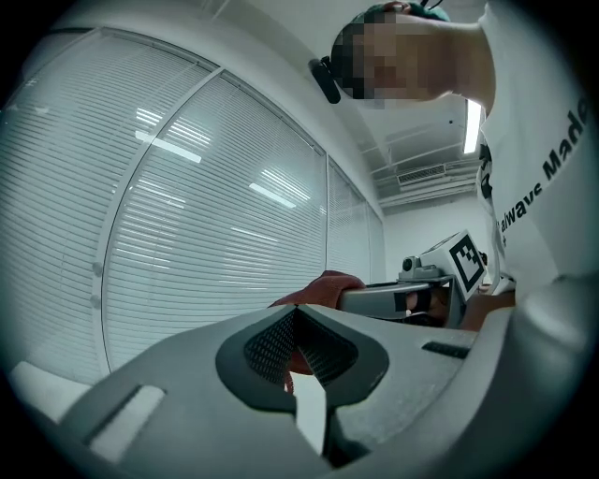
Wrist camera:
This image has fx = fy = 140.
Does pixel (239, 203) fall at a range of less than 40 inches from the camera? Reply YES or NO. YES
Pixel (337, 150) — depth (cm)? 120.6 centimetres
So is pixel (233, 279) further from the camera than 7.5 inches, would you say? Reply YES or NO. YES
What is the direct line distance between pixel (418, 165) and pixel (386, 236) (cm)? 136.8 centimetres
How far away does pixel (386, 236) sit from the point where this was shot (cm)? 225.5 centimetres
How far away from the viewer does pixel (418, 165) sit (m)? 1.792 metres
